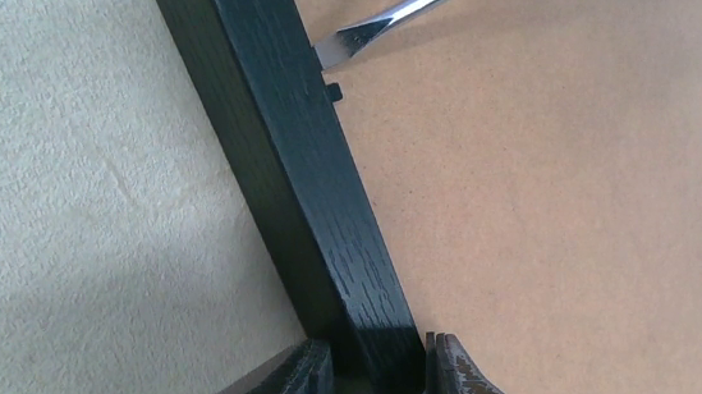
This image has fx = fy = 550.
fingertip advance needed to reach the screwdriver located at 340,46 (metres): 0.05
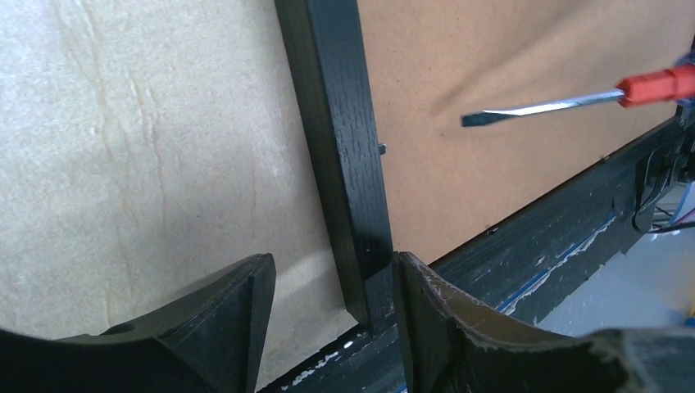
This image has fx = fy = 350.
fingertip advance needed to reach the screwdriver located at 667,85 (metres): 0.03
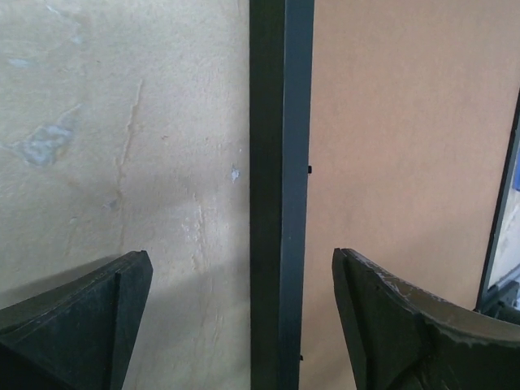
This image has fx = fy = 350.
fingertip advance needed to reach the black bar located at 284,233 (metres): 0.03
